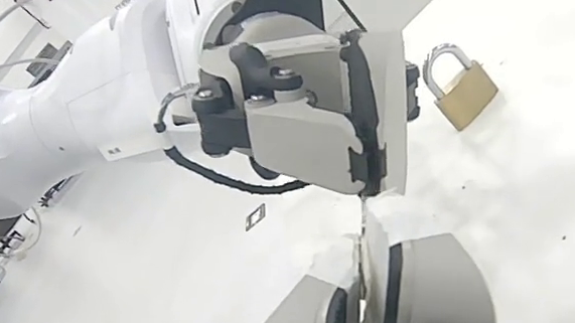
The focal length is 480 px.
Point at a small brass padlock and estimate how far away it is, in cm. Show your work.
Pixel: (473, 88)
Edge pixels: (436, 99), (478, 64)
Apparent size = √((478 − 436)² + (99 − 64)²) = 55 px
True size ≈ 4.1 cm
Distance = focal length × true size ÷ apparent size = 480 × 4.1 ÷ 55 = 35.8 cm
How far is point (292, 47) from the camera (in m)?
0.194
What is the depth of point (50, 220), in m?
5.834
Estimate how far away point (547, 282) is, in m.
0.254
